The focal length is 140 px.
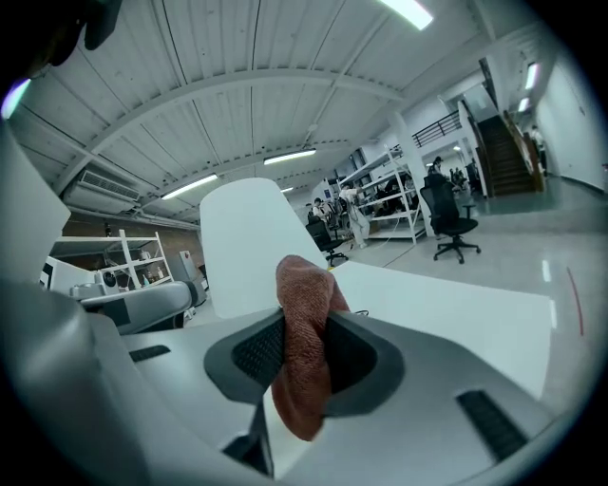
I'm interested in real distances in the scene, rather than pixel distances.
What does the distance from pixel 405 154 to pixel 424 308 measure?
326.2 cm

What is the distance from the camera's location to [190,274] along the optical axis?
3428 millimetres

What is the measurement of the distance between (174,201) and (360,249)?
5344 mm

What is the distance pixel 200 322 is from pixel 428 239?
4961 millimetres

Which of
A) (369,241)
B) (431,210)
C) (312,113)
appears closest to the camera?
(431,210)

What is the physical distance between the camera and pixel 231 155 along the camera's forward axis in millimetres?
2592

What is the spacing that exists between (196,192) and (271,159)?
2.508m

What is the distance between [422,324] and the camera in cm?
24.0

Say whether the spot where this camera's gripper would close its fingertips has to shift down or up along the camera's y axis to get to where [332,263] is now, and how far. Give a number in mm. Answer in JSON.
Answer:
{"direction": "down", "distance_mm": 528}

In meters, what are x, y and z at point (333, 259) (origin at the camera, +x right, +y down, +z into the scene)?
(0.665, 0.531, 3.358)

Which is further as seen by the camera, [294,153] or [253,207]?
[294,153]

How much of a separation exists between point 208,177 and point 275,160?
1.394m

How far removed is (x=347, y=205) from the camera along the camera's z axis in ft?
11.185

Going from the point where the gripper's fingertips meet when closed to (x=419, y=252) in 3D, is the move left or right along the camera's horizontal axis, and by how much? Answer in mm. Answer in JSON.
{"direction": "right", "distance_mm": 1918}

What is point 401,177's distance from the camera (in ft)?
9.016

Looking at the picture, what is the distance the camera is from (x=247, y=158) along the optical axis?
2.881 meters

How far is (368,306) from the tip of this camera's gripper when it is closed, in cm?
37.6

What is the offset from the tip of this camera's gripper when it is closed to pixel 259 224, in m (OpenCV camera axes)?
(-0.055, -0.070, 0.079)

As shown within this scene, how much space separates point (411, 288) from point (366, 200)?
3.534 m

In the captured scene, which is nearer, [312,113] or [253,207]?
[253,207]

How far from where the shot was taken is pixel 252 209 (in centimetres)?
18.8

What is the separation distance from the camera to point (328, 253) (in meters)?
3.837

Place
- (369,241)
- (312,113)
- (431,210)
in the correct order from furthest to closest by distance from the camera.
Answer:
(369,241)
(312,113)
(431,210)

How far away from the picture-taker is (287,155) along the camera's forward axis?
9.044 ft

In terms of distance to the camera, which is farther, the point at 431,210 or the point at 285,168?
the point at 285,168

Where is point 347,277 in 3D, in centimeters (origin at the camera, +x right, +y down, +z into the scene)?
(18.9, 18.5, 63.1)

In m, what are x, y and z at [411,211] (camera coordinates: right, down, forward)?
(2.073, -0.515, 2.415)
